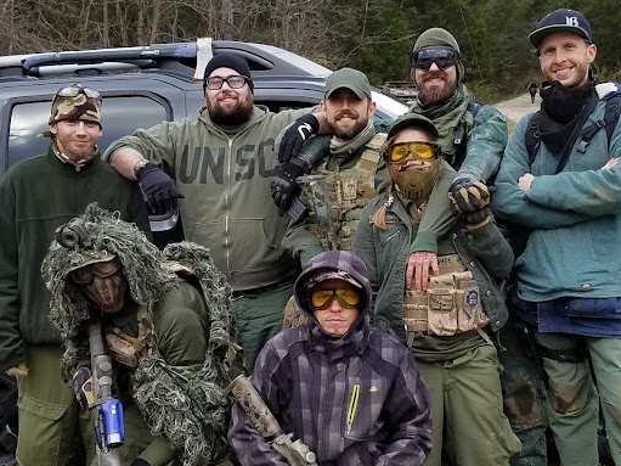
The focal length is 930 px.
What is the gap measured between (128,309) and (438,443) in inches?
47.6

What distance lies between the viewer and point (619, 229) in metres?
3.37

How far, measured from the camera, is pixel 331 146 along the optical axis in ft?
12.1

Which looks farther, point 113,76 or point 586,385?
point 113,76

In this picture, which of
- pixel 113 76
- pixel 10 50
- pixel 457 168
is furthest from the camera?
pixel 10 50

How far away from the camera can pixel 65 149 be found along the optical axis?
3.65 m

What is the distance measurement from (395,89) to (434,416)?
3796mm

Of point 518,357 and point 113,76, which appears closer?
point 518,357

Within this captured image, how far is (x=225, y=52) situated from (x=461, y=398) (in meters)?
1.91

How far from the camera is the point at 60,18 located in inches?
657

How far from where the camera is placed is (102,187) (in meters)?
3.71

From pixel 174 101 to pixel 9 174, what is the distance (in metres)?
1.03

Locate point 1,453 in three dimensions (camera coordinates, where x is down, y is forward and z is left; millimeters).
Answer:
(1059, 4583, 1477)

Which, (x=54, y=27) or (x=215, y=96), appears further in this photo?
(x=54, y=27)

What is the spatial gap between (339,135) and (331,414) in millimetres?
1172

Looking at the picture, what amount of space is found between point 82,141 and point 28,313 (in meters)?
0.69

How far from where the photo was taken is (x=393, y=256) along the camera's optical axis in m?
3.44

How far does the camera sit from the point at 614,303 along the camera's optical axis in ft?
10.8

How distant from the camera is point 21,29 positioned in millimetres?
14825

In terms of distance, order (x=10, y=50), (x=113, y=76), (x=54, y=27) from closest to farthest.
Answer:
(x=113, y=76) < (x=10, y=50) < (x=54, y=27)

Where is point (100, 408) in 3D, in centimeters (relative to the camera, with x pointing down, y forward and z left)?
(57, 307, 68)

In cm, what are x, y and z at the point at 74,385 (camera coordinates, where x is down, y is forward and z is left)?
(54, 338, 83)

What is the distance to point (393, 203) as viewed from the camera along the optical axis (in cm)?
344
